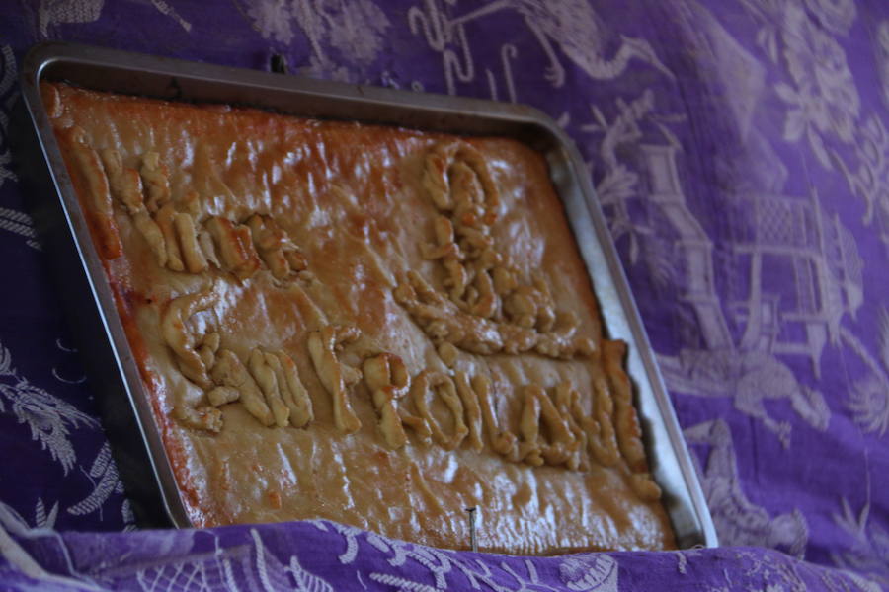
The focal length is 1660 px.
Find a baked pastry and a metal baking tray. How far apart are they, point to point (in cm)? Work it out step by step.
Baked pastry: at (359, 326), depth ≈ 98.8 cm
Metal baking tray: at (306, 102), depth ≈ 103.2 cm
Difference across the image ≈ 14.3 cm
Depth difference = 103.2 − 98.8 = 4.4 cm
Straight-line distance = √(difference across the image² + depth difference²) = √(14.3² + 4.4²) = 15.0 cm
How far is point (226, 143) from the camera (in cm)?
98.5
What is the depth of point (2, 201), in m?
0.93
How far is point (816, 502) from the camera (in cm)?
126.9
